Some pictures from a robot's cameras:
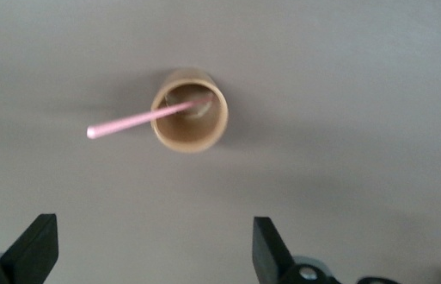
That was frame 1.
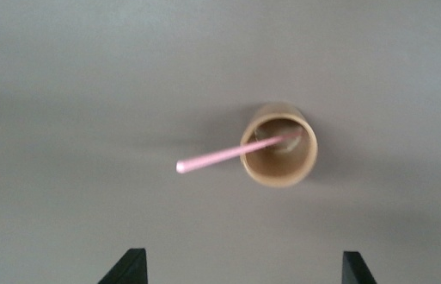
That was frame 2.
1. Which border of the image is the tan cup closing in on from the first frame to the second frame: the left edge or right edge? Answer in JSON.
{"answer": "right edge"}
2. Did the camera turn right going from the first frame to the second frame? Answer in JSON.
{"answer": "no"}
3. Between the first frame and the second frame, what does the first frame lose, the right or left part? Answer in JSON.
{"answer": "left"}
